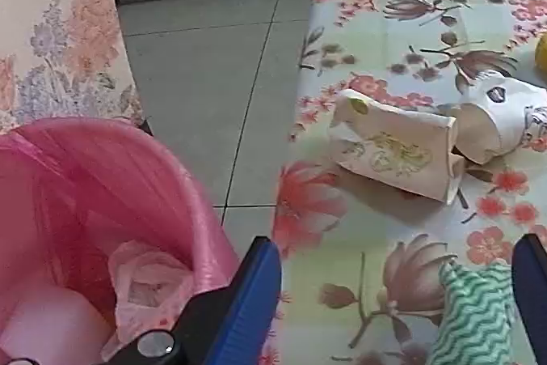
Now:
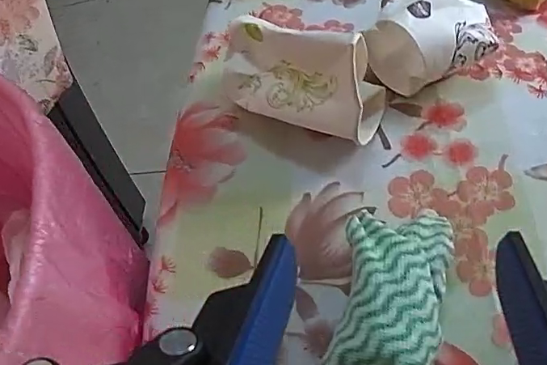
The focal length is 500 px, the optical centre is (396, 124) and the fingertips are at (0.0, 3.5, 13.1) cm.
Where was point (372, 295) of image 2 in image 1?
[464, 322]
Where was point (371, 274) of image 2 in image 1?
[463, 307]
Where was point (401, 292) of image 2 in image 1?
[485, 320]
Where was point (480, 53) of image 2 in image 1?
[543, 131]
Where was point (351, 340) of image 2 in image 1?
[446, 355]
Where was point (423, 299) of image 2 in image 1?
[501, 326]
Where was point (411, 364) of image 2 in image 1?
out of view
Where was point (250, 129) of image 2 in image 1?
[349, 185]
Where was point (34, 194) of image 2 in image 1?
[195, 238]
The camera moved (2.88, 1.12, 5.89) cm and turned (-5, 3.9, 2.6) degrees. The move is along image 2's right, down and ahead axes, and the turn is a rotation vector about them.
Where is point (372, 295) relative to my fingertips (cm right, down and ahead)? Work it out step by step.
In image 1: (464, 322)
Lens distortion: too large to triangulate
Estimated depth ≈ 17.1 cm
Right of the camera ≈ -0.8 cm
Down from the camera ≈ 6.1 cm
Offset = (right, down, depth) − fingertips = (-0.8, 6.1, 17.1) − (0.0, 3.5, 13.1) = (-0.8, 2.6, 4.0) cm
Between the fingers? no
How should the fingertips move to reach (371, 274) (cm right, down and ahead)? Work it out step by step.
In image 1: (463, 307)
Lens distortion: too large to triangulate
Estimated depth ≈ 17.7 cm
Right of the camera ≈ -0.9 cm
Down from the camera ≈ 5.5 cm
Offset = (right, down, depth) − fingertips = (-0.9, 5.5, 17.7) − (0.0, 3.5, 13.1) = (-0.9, 2.0, 4.6) cm
Between the fingers? no
